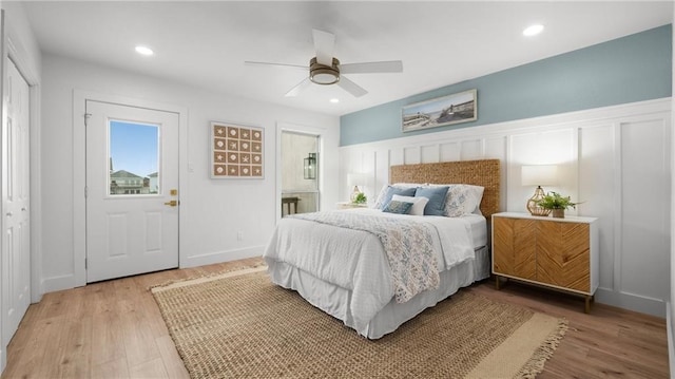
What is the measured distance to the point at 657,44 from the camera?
2.55 m

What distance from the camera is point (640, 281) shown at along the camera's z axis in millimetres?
2648

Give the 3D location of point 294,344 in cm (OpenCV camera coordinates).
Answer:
(-29, 106, 207)

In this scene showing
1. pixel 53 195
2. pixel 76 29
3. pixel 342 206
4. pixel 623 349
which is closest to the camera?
pixel 623 349

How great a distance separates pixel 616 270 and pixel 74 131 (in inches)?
219

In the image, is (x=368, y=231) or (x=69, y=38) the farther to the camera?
(x=69, y=38)

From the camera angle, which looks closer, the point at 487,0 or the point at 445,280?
the point at 487,0

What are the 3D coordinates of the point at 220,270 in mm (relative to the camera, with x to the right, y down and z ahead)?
(-1499, 1045, 3877)

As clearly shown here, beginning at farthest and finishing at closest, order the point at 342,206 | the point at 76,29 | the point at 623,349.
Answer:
the point at 342,206
the point at 76,29
the point at 623,349

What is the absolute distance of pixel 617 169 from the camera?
8.98 feet

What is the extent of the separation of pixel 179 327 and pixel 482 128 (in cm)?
376

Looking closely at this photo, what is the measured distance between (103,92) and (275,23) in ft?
7.64

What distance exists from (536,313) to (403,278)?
133 centimetres

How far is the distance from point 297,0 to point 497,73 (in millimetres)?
2573

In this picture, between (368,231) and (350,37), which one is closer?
(368,231)

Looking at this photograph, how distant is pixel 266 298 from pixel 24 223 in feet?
7.21

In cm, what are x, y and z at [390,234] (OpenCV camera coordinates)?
(41, 35, 229)

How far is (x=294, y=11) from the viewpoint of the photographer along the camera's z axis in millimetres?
2316

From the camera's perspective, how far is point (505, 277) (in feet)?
10.4

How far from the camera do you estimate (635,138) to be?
8.73ft

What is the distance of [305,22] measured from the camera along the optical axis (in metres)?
2.47

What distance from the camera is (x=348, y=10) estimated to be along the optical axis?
7.50 feet

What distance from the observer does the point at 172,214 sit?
390cm
